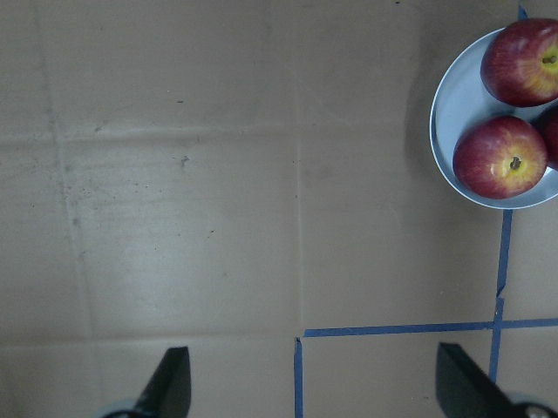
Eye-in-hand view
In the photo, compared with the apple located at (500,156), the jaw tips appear lower.
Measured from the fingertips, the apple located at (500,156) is 29.7 centimeters away.
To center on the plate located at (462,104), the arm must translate right.
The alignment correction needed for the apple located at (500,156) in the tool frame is 18.5 centimeters right and 8.5 centimeters up.
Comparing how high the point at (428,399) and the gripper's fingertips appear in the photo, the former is lower.
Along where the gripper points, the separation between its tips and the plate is 27.5 centimeters.
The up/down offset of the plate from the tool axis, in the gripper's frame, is 14.0 centimeters up.
